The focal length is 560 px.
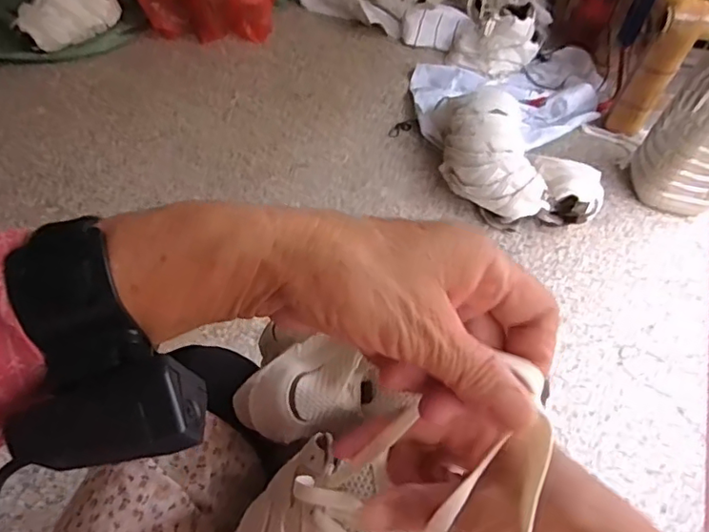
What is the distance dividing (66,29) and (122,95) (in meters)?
0.231

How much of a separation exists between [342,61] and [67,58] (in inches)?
28.55

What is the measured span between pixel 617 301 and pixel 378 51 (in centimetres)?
94.7

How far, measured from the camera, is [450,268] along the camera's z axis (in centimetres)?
21.9

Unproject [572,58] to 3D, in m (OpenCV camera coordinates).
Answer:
(0.610, -0.583, 1.721)

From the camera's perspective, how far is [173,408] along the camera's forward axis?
187 millimetres

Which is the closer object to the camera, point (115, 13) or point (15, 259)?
point (15, 259)

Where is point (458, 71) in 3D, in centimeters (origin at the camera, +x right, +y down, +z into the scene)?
(26.9, -51.2, 157.5)

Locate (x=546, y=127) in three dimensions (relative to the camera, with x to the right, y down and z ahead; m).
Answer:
(0.458, -0.331, 1.449)

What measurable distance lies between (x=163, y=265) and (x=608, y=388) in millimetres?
1002

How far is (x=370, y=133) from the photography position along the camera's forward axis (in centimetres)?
141.3

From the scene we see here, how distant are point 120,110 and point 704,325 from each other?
1.341m

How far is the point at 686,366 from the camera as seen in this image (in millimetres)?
1088

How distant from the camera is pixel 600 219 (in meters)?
1.313

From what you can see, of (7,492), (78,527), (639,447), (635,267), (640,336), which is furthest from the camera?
(635,267)

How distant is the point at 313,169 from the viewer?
4.319 feet

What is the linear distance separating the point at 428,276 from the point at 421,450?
13.6 centimetres

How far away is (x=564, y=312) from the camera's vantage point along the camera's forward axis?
113.9 cm

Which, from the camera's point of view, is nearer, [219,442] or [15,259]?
[15,259]

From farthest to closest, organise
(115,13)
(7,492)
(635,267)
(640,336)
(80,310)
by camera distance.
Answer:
(115,13)
(635,267)
(640,336)
(7,492)
(80,310)

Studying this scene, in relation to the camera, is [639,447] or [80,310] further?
[639,447]

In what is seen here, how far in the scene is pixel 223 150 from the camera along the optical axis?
4.245ft

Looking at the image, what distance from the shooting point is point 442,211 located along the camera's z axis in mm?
1269
